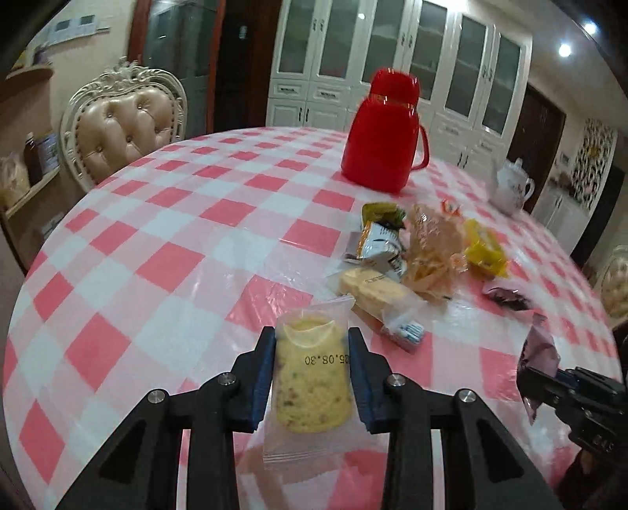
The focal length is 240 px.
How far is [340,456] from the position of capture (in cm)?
11.3

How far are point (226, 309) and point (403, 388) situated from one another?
0.150 meters

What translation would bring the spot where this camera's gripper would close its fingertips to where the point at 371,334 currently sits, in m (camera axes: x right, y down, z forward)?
(0.050, 0.017, 0.054)

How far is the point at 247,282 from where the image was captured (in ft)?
0.683

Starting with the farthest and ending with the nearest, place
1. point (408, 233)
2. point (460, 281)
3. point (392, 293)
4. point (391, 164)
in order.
point (391, 164) > point (408, 233) > point (460, 281) > point (392, 293)

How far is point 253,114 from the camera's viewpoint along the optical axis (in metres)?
1.953

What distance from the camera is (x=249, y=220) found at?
0.921ft

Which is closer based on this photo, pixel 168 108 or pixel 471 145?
pixel 168 108

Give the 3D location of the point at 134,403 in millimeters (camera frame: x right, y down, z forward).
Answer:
(-116, 88, 110)

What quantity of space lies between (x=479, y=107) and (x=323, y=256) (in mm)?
2321

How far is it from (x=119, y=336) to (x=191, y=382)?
7.6 centimetres

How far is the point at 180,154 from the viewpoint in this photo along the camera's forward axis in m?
0.457

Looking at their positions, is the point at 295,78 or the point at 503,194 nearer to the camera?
the point at 503,194

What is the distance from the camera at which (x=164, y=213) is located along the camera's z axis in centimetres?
27.2

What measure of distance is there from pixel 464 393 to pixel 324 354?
61mm

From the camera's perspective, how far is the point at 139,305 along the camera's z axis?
16.8 cm

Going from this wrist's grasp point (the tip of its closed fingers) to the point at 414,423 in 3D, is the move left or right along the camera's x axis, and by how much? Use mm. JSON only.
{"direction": "right", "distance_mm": 29}

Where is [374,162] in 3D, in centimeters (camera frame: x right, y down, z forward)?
(11.5, -18.9, 38.4)

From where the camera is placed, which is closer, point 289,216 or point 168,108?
point 289,216

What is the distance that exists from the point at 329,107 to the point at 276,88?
1.817 feet

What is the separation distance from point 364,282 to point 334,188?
0.245 metres

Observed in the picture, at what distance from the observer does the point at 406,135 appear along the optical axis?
35.1 centimetres

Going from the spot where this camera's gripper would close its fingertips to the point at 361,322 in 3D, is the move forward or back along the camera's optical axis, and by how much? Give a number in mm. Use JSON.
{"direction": "forward", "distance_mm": 62}

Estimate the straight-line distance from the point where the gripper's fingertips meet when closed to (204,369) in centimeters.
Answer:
7.9

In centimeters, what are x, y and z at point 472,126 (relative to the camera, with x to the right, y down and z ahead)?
(144.6, -127.9, 148.8)

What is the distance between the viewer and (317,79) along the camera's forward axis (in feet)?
5.449

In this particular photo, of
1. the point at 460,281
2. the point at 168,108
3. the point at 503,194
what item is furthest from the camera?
the point at 168,108
